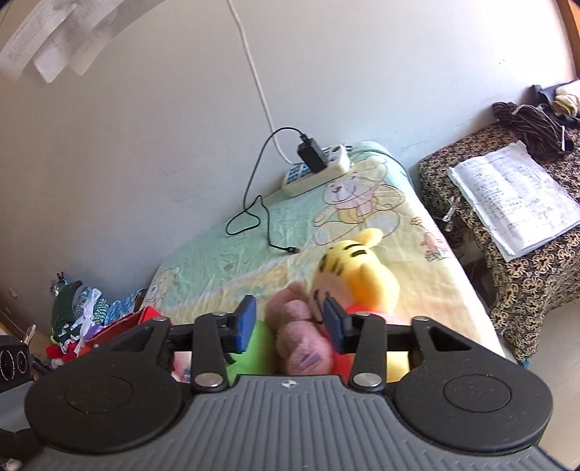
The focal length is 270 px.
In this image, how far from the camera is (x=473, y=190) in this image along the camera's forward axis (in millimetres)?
463

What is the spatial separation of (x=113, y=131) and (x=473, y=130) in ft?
3.330

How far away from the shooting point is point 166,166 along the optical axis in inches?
26.46

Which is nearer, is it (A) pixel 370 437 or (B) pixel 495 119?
(A) pixel 370 437

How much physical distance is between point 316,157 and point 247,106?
216 mm

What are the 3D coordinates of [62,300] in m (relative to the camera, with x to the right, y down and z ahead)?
(-0.891, 0.254, 0.753)

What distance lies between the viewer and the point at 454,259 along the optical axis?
295mm

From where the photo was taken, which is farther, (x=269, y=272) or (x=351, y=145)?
(x=351, y=145)

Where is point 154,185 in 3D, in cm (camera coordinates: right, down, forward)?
(-39.3, -14.4, 70.5)

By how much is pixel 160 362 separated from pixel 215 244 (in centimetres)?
66.5

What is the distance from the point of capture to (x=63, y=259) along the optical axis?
34.81 inches

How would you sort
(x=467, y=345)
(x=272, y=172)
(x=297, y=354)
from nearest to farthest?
(x=467, y=345) < (x=297, y=354) < (x=272, y=172)

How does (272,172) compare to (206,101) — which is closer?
(206,101)

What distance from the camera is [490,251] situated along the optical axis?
1.250 feet

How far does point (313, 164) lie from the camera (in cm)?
56.5

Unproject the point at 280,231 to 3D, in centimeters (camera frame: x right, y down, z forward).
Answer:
(-2.1, -0.8, 56.2)

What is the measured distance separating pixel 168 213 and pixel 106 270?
1.493 feet

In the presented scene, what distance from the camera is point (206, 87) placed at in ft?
1.820

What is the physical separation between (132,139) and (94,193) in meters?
0.261

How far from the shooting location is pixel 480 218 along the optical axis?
1.386 feet

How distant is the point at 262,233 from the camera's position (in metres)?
0.599

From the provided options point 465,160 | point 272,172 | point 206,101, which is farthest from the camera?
point 272,172

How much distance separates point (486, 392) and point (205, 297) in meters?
0.559
